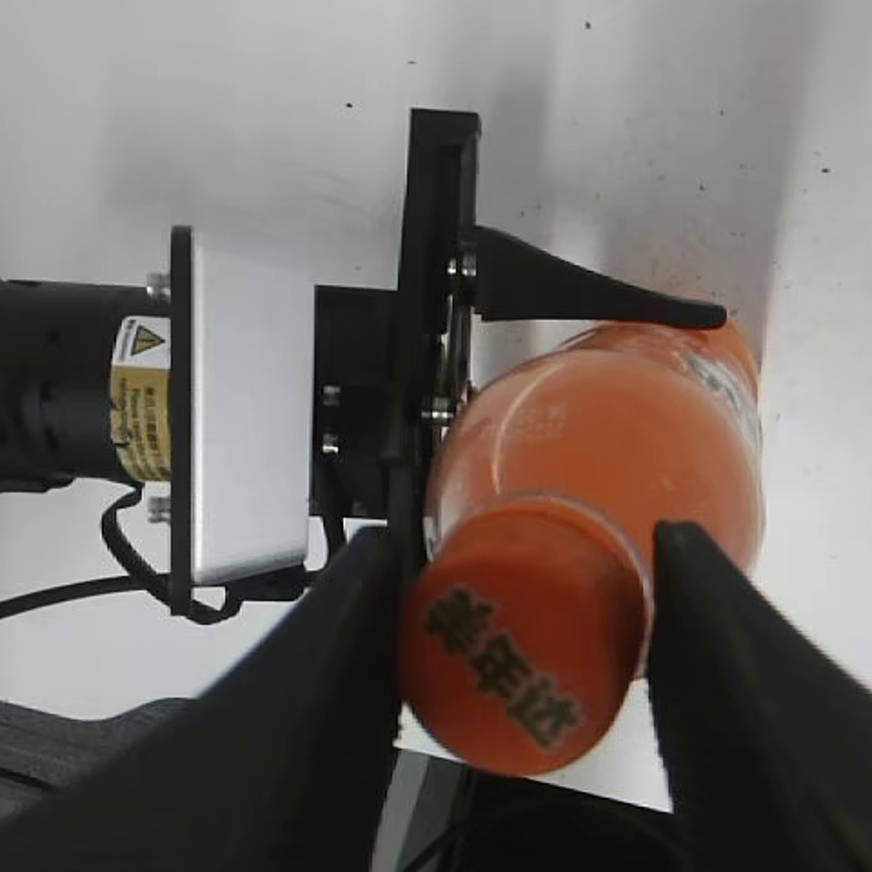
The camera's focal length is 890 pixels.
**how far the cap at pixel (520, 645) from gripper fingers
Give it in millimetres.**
I estimate 20 millimetres.

